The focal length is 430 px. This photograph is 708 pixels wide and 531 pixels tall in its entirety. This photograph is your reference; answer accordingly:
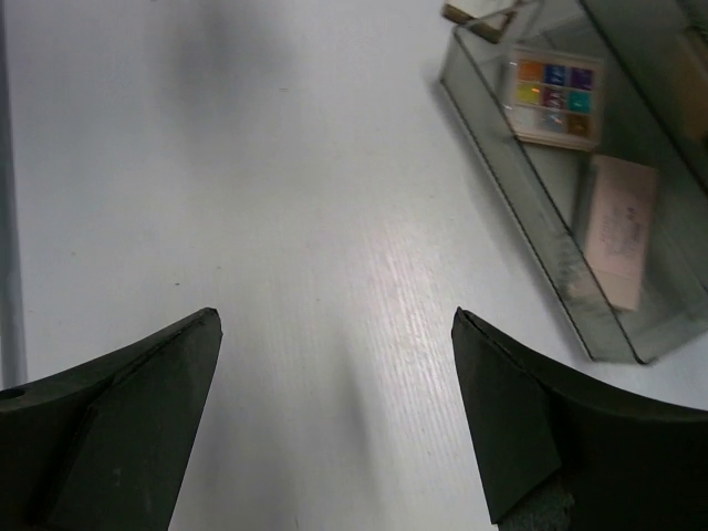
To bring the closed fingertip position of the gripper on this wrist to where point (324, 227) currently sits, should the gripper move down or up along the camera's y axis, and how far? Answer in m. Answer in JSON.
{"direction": "up", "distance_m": 0.048}

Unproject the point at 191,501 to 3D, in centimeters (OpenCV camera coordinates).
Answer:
(-10.2, 14.4, 26.8)

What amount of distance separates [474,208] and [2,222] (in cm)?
33.6

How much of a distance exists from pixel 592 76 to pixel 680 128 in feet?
0.288

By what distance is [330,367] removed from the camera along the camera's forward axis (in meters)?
0.288

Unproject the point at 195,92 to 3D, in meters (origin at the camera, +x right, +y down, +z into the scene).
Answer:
(-0.121, -0.137, 0.327)

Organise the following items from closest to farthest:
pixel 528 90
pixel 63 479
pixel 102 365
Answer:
pixel 63 479
pixel 102 365
pixel 528 90

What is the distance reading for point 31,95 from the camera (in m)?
0.323

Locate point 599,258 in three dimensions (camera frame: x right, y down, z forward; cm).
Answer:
(16.5, -0.9, 29.1)

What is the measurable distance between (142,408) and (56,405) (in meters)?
0.027

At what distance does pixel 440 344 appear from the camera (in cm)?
29.3

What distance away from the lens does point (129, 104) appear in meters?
0.324

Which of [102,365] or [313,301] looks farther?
[313,301]

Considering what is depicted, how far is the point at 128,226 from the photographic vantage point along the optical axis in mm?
305

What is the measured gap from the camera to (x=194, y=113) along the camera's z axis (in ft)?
1.062

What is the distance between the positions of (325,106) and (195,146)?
0.102 m

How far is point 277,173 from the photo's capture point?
12.43 inches

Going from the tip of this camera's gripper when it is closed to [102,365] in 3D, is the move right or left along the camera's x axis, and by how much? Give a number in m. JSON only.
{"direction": "left", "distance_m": 0.048}

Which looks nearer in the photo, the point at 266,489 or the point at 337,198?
the point at 266,489

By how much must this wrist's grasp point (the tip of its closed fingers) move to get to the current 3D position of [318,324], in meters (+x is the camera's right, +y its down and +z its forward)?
(-0.018, 0.019, 0.145)

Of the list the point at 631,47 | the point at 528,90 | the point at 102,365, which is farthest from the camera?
the point at 528,90

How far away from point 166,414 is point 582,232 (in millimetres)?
289

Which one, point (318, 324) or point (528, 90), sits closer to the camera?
point (318, 324)

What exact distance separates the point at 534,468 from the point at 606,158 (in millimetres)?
291

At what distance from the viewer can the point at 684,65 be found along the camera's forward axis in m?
0.240

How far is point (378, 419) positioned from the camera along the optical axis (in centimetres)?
28.2

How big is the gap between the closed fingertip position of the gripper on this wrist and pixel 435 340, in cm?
16.0
